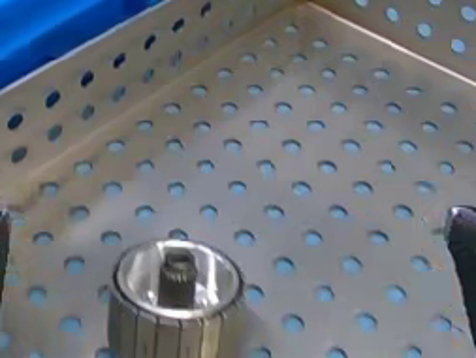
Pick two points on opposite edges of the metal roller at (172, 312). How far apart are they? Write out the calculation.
True size ≈ 3.5 cm
Edge pixels: (110, 312), (245, 312)
Size in the image = 245 - 110 = 135 px
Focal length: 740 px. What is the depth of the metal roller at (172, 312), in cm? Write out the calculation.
Distance = focal length × true size / size in the image = 740 × 3.5 / 135 = 19.2 cm
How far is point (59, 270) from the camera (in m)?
0.226
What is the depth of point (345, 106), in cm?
28.4
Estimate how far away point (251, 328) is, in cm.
21.3
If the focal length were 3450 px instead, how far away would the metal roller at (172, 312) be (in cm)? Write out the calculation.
Distance = focal length × true size / size in the image = 3450 × 3.5 / 135 = 89.4 cm
